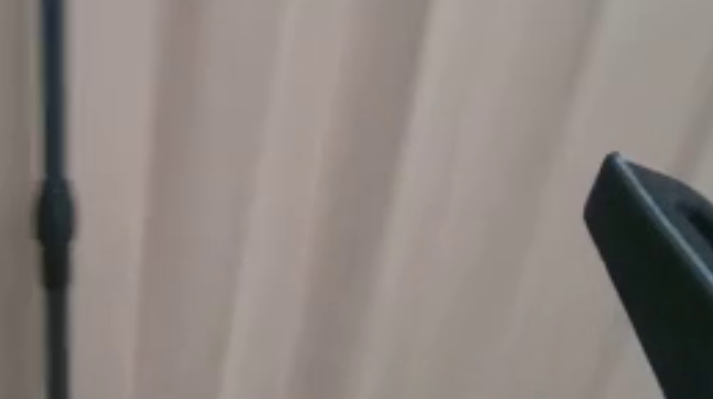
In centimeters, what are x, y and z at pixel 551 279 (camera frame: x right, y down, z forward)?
(23.2, 9.8, 113.2)

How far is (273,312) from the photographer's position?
1.06m

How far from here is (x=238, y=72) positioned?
2.901 feet

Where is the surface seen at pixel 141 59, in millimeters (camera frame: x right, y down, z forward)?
(-218, -143, 883)

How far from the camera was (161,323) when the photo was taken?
106.8 centimetres

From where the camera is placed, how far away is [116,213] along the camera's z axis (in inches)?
37.99

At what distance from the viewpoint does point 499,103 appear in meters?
0.97

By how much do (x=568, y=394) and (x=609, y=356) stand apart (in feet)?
0.26

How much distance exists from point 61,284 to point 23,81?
27.4 centimetres

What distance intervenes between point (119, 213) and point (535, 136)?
18.16 inches

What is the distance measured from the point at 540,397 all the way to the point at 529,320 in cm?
15.1

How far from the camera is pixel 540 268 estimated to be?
1115 mm

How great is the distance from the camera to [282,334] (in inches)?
42.93

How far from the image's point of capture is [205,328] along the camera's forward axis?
3.431ft

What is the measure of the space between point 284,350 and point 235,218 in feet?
0.75

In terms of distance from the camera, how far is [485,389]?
3.988 feet

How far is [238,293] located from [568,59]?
0.43 metres

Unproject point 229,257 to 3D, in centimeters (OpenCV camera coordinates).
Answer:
(-14.3, 6.5, 98.7)
